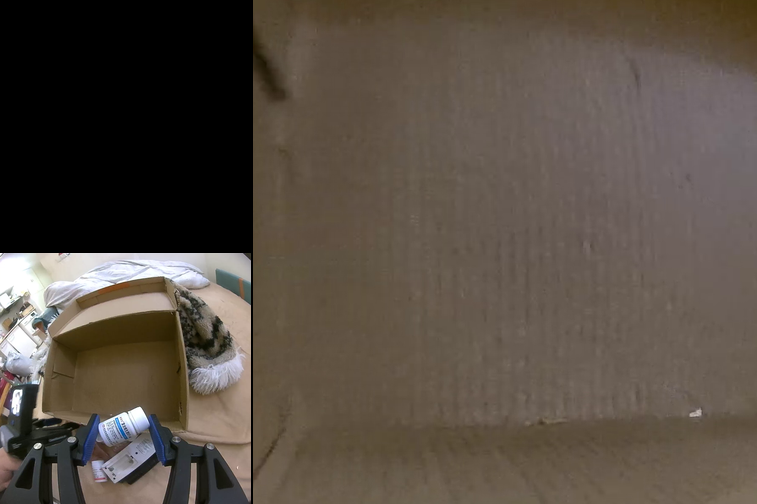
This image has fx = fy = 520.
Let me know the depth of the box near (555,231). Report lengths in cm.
14.0 cm
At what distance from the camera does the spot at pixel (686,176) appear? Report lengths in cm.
15.2 cm
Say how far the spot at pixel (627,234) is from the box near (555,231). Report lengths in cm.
2.2 cm
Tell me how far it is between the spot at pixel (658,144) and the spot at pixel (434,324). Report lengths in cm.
8.5 cm
